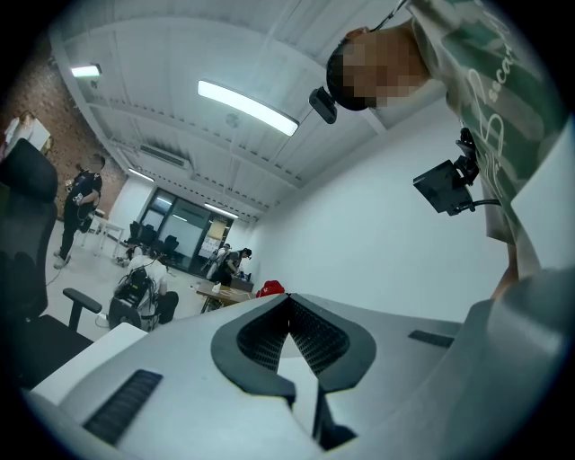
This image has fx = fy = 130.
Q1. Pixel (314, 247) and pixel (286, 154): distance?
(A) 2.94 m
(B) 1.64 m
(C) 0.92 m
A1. (B) 1.64 m

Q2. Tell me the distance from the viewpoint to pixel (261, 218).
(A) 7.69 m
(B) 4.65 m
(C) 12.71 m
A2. (B) 4.65 m

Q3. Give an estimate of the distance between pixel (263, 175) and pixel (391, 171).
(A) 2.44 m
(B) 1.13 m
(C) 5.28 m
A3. (A) 2.44 m

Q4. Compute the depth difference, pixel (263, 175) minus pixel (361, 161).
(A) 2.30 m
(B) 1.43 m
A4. (B) 1.43 m

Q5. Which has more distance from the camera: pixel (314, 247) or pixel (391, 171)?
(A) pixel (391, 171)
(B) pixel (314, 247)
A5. (B) pixel (314, 247)

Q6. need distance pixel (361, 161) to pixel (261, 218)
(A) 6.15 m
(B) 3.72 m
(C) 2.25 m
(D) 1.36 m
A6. (B) 3.72 m

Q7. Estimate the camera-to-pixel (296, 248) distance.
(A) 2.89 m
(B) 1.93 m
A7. (B) 1.93 m

